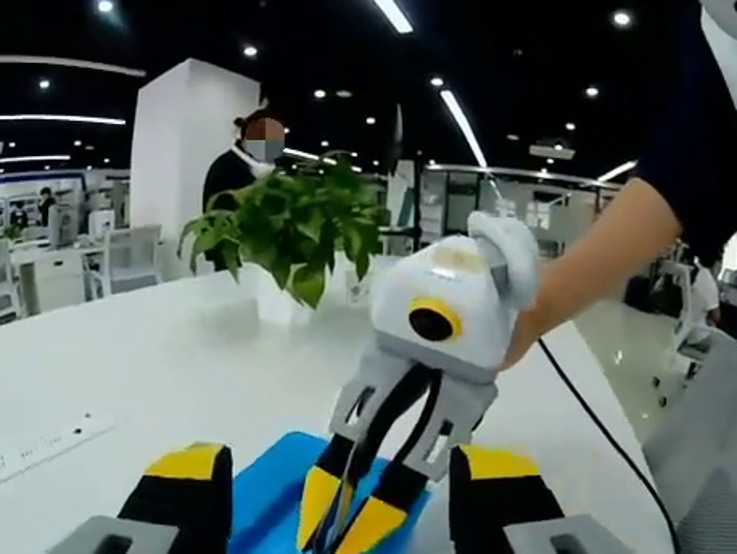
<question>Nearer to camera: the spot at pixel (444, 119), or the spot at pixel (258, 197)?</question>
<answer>Should be the spot at pixel (258, 197).</answer>
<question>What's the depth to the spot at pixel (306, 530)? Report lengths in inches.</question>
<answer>5.1 inches.</answer>
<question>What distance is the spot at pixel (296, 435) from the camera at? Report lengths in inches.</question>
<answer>Estimated at 9.6 inches.</answer>
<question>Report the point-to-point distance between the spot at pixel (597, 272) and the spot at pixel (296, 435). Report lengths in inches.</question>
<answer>I get 10.7 inches.</answer>
